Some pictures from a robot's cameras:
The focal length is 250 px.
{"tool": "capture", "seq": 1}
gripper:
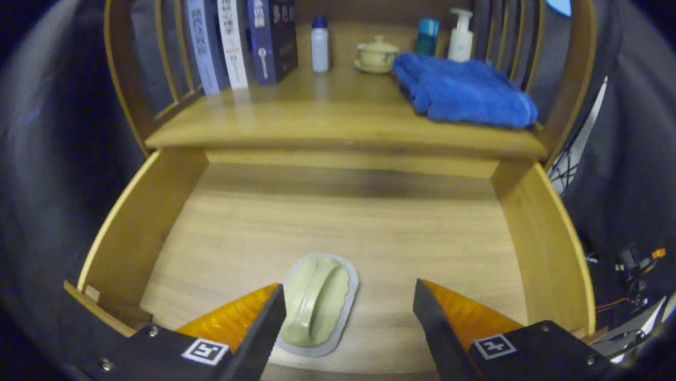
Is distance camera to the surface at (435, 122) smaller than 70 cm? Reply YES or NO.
YES

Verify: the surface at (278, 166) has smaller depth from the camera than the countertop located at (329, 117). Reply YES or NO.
NO

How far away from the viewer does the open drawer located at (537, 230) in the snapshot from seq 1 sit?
The open drawer located at (537, 230) in the snapshot from seq 1 sits about 24.4 cm away.

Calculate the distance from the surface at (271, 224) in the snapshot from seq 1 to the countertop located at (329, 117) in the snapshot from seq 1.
It comes to 17.8 cm.

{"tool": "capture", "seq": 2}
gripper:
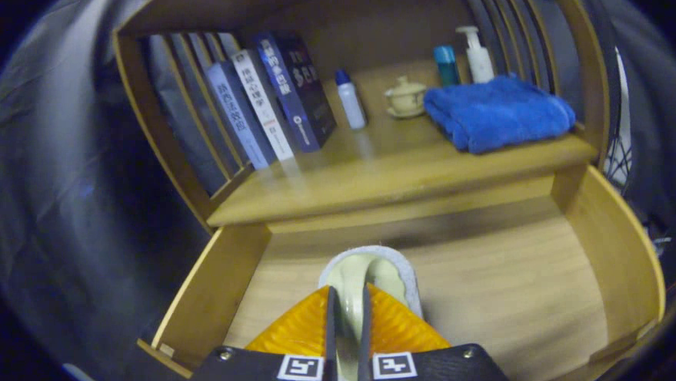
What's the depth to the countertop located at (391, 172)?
It's about 30.6 cm away.

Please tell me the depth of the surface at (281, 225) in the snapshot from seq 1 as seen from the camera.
The camera is 33.2 cm from the surface at (281, 225) in the snapshot from seq 1.

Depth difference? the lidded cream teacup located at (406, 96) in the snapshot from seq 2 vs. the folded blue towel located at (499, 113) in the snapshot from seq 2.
It's 17.5 cm deeper.

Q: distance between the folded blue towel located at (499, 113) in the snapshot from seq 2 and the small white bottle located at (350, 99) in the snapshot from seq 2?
Best guess: 28.3 cm.

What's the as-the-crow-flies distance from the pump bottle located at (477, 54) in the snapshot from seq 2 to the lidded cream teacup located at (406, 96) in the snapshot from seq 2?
About 18.1 cm apart.

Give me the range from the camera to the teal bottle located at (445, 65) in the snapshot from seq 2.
Somewhere near 39.0 cm.

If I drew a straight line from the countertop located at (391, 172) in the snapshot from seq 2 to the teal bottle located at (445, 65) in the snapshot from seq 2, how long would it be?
Around 29.1 cm.

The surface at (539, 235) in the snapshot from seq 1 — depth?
The surface at (539, 235) in the snapshot from seq 1 sits about 23.7 cm away.

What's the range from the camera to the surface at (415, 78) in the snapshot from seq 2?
Estimated at 48.6 cm.

